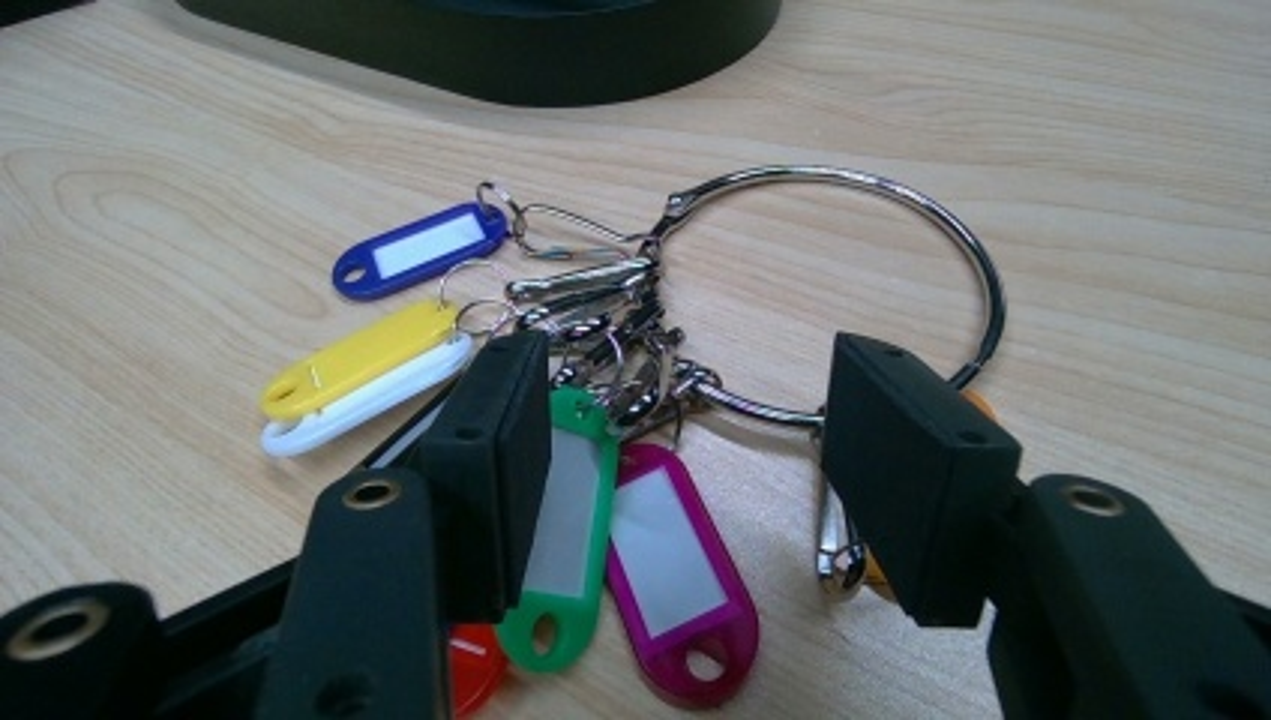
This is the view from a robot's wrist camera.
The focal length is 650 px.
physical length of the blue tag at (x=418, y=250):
47 millimetres.
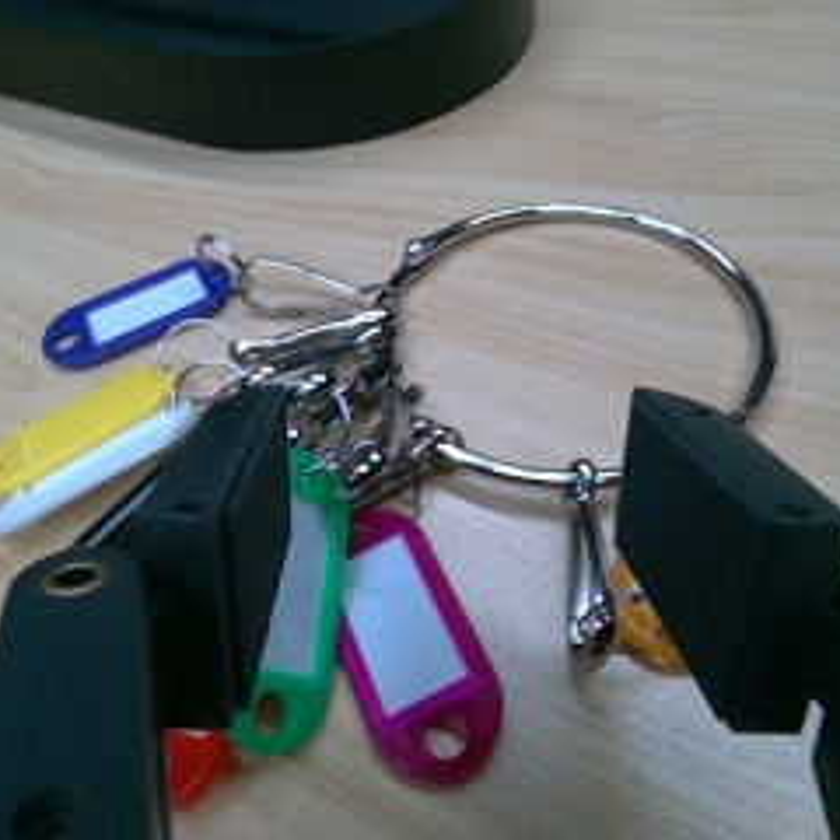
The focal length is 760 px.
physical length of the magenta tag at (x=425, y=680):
44 millimetres.
